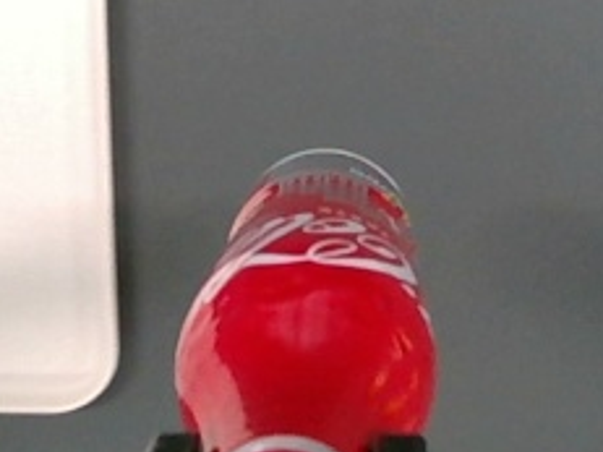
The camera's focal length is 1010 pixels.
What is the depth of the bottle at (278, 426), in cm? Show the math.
True size ≈ 4.2 cm
Opposite edges: (188, 426), (420, 428)
Size in the image = √((420 − 188)² + (428 − 426)²) = 232 px
Distance = focal length × true size / size in the image = 1010 × 4.2 / 232 = 18.3 cm
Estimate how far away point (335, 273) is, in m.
0.193
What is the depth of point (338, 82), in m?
0.510
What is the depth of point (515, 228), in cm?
52.2
